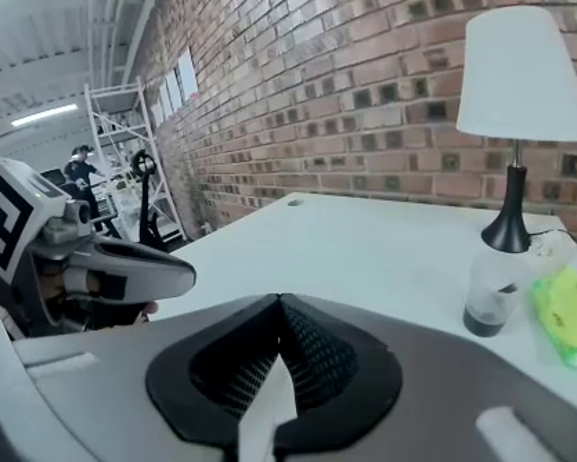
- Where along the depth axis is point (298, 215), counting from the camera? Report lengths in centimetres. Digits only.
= 59.8
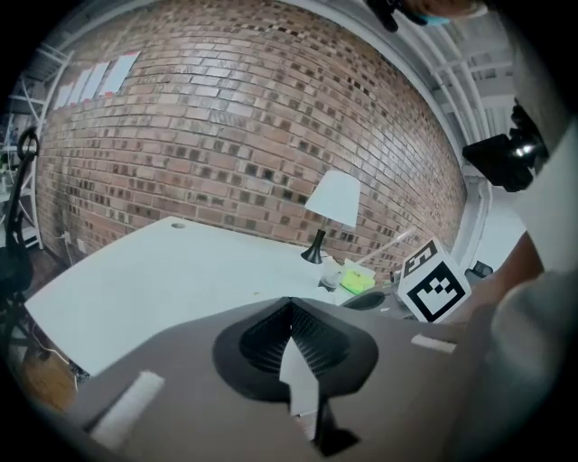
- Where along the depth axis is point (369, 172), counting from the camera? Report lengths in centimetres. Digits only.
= 69.8
